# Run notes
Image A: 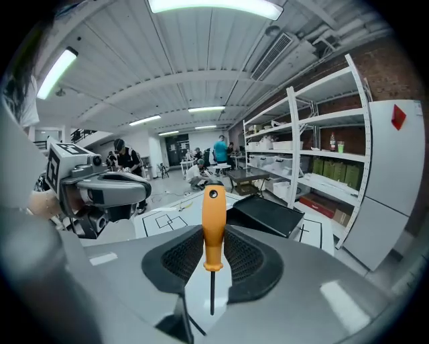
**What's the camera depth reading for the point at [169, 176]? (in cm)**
Roughly 511 centimetres

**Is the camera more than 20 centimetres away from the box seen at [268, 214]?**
Yes

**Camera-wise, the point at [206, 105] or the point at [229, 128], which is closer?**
The point at [206, 105]

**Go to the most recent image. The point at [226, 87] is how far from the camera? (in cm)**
Roughly 238 centimetres

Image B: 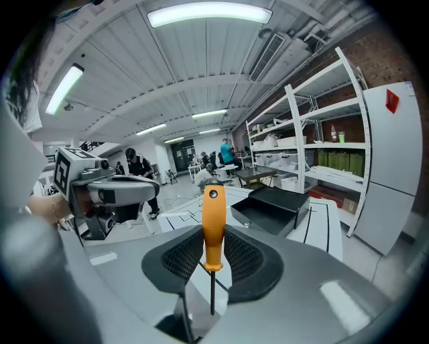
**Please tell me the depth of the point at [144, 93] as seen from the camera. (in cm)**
Roughly 177 centimetres

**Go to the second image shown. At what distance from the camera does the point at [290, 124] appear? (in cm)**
Roughly 144 centimetres

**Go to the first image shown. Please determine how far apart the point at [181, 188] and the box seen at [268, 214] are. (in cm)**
Roughly 324 centimetres

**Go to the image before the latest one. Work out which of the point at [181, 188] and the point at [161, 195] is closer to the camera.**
The point at [161, 195]

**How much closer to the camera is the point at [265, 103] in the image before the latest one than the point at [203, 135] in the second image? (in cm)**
265 centimetres

